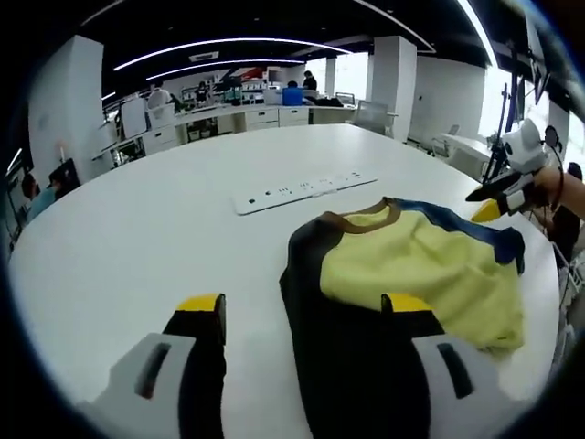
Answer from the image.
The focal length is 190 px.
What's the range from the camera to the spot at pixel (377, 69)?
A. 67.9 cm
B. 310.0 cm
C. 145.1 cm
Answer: B. 310.0 cm
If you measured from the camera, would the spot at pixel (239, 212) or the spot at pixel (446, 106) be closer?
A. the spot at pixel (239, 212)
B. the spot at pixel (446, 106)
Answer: A. the spot at pixel (239, 212)
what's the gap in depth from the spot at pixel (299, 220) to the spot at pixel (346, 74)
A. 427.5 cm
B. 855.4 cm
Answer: A. 427.5 cm
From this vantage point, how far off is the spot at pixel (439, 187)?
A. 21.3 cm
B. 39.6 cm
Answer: B. 39.6 cm
